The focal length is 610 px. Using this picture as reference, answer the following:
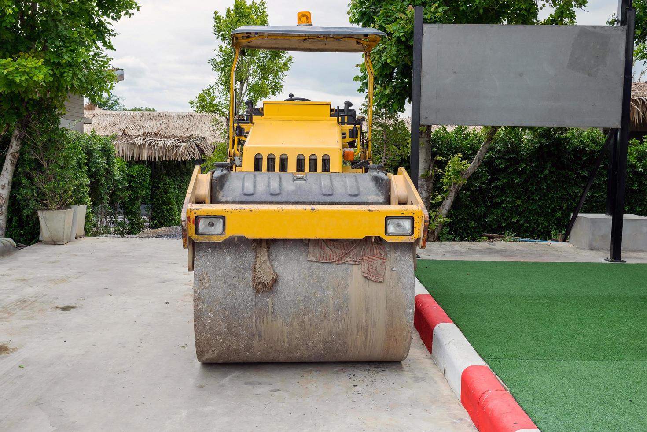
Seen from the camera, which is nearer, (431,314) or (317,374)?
(317,374)

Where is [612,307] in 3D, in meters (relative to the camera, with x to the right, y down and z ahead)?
(2.74, 0.87, 5.84)

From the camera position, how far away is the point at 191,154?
17.6m

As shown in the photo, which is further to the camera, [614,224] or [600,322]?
[614,224]

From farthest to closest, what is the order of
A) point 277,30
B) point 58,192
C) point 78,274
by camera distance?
1. point 58,192
2. point 78,274
3. point 277,30

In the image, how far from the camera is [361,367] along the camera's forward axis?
179 inches

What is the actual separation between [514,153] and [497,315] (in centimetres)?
679

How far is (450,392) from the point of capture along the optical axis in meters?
4.09

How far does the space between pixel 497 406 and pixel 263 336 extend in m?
1.62

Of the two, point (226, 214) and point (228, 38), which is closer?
point (226, 214)

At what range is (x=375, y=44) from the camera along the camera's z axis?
6.71 m

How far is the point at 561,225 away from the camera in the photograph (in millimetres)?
11688

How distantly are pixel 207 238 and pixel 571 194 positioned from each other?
932 centimetres

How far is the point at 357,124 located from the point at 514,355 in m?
2.94

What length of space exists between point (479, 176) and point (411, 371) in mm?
7812

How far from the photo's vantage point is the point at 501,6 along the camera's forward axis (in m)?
10.5

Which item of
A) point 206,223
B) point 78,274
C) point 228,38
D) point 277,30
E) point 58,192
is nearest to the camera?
point 206,223

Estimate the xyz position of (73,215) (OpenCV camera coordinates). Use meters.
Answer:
(-4.34, 0.00, 10.68)

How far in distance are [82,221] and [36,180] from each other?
1.25 m

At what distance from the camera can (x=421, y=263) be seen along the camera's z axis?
8.25 m

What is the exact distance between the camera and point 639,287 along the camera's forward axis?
6824 millimetres

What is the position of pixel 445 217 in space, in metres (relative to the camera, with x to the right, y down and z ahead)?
(2.21, 0.04, 11.18)

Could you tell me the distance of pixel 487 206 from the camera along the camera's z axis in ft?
39.0
